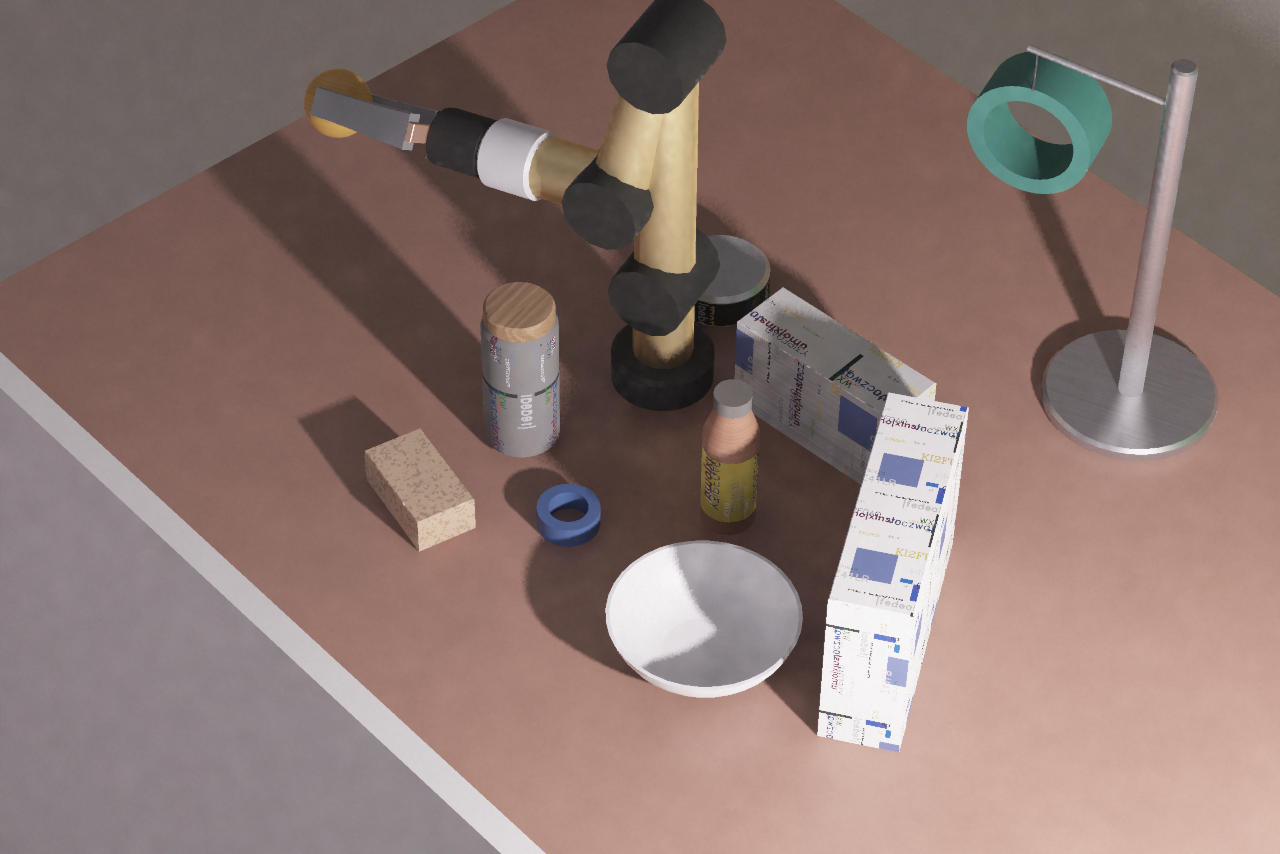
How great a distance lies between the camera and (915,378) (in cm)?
255.0

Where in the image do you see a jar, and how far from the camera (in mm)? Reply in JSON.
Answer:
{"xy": [520, 369], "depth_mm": 2533}

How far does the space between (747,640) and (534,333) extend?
29.2cm

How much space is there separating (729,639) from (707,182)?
0.534m

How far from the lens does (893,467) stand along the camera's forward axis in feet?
7.855

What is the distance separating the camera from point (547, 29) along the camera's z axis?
299.7 cm

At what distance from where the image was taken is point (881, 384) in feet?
8.349

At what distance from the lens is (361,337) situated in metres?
2.709

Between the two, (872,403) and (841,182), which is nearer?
(872,403)

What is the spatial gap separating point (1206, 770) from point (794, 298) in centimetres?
51.5

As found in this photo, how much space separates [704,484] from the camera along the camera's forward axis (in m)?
2.532

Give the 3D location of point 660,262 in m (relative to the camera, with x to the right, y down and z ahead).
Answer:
(0.016, -0.131, 2.552)

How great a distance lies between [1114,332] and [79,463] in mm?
953

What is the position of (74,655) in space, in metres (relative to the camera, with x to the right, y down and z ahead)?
(-0.416, 0.168, 2.365)

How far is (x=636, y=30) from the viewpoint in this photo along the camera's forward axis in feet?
7.889

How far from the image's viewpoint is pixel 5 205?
13.119 feet

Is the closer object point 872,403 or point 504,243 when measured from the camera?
point 872,403
